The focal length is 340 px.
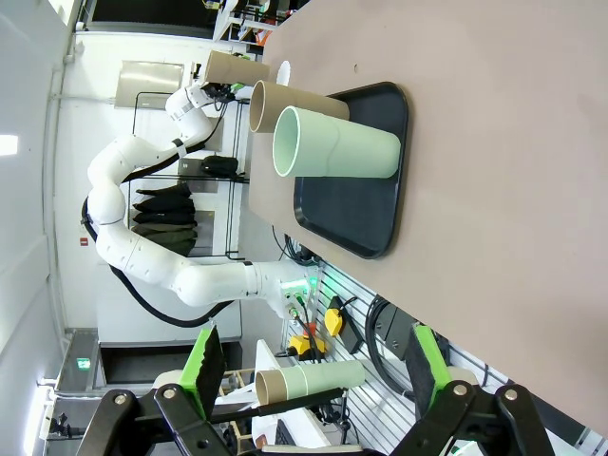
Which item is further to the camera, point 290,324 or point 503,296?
point 290,324

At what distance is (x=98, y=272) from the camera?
13.010 feet

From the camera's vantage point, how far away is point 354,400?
0.805 metres

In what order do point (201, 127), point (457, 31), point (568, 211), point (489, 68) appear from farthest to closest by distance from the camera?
point (201, 127), point (457, 31), point (489, 68), point (568, 211)

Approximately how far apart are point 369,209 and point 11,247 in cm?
354.4

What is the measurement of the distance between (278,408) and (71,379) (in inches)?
184.90

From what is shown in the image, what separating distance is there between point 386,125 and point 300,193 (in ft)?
0.996

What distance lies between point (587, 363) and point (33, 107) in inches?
166.52

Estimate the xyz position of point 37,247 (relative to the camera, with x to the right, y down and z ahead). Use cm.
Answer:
(-306.2, 9.6, 309.2)

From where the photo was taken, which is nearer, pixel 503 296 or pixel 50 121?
pixel 503 296

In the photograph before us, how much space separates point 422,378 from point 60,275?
196.45 inches

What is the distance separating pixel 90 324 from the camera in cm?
411.0

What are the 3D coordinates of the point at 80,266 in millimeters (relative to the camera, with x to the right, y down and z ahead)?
(-2982, 364, 3879)

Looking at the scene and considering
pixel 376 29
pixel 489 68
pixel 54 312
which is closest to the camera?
pixel 489 68

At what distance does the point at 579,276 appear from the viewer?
0.758 ft

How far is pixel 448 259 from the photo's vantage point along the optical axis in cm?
37.9

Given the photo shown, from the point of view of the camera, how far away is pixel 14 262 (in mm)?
2535

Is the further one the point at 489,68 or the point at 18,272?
the point at 18,272

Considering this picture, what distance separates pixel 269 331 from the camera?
3.612m

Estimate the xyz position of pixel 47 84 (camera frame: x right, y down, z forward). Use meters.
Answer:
(-2.944, -1.767, 2.834)

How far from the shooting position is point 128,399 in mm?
99

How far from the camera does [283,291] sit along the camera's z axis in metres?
0.989

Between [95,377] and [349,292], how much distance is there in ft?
16.176
